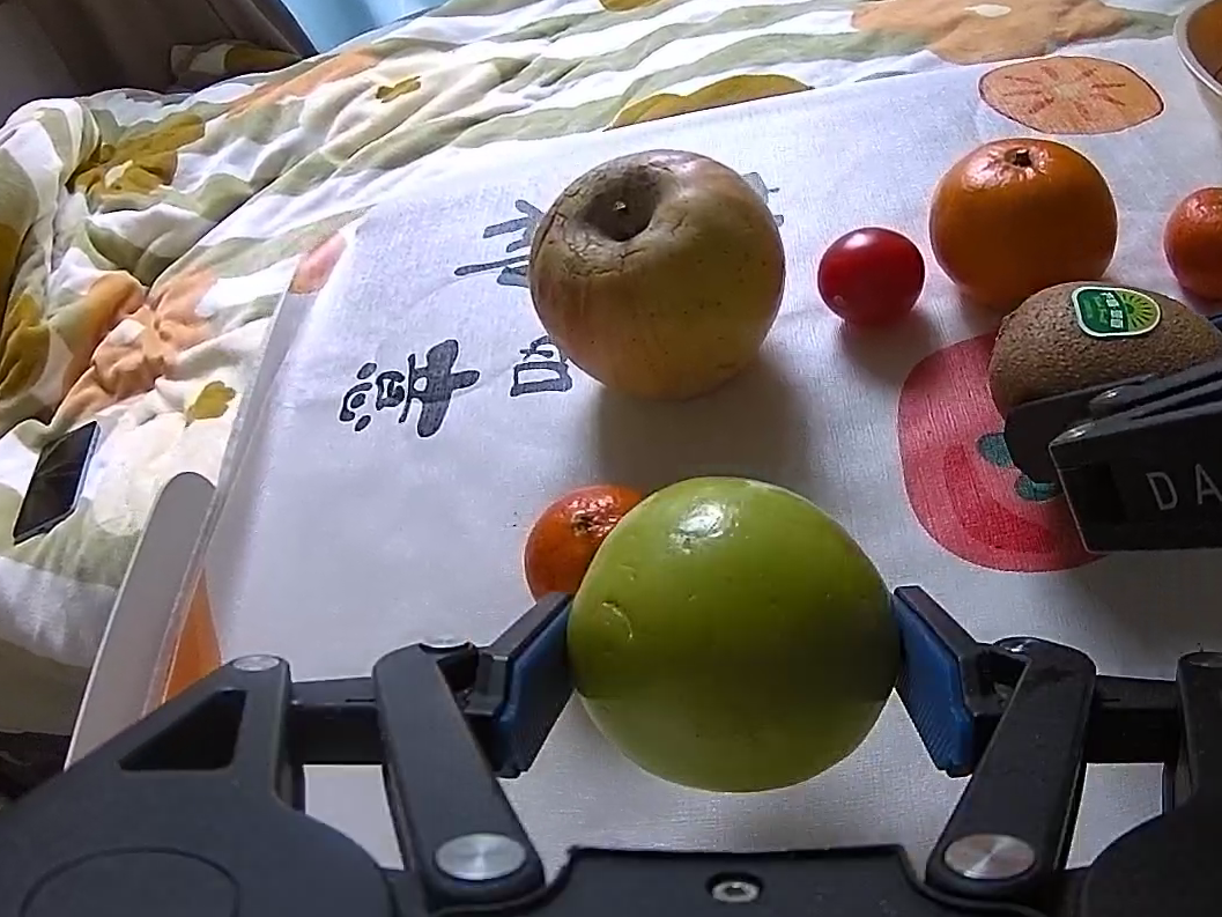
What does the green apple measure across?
roughly 0.052 m
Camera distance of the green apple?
Close to 0.121 m.
